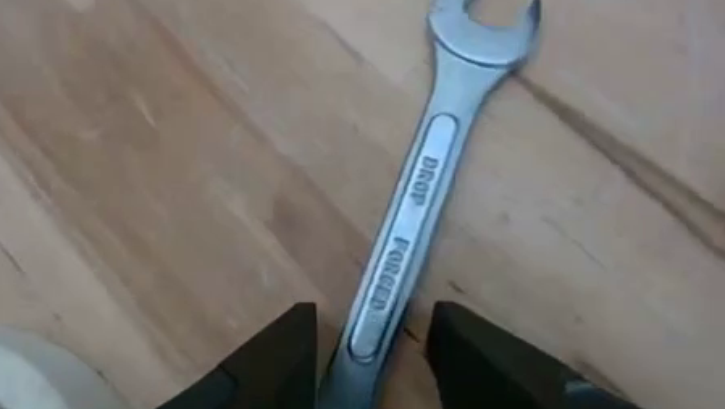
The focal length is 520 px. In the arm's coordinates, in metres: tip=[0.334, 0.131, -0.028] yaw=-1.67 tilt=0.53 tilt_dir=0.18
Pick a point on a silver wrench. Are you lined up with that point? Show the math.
Silver wrench: at (422, 251)
Where the gripper would land: (378, 318)
Gap right in the picture ≈ 0.010 m
Gap up in the picture ≈ 0.012 m
Picture right, in the arm's axes = (cos(yaw), sin(yaw)) = (cos(-1.67), sin(-1.67)) = (-0.099, -0.995)
Picture up, in the arm's axes = (-sin(yaw), cos(yaw)) = (0.995, -0.099)
Move = gap right * picture right + gap up * picture up = 0.010 * (-0.099, -0.995) + 0.012 * (0.995, -0.099) = (0.011, -0.011) m
Target = tip + move = (0.334, 0.131) + (0.011, -0.011) = (0.345, 0.120) m
Distance to move = sqrt(0.011^2 + (-0.011)^2) = 0.016 m
Lined up (within 0.02 m)? 0.016 < 0.02, so yes
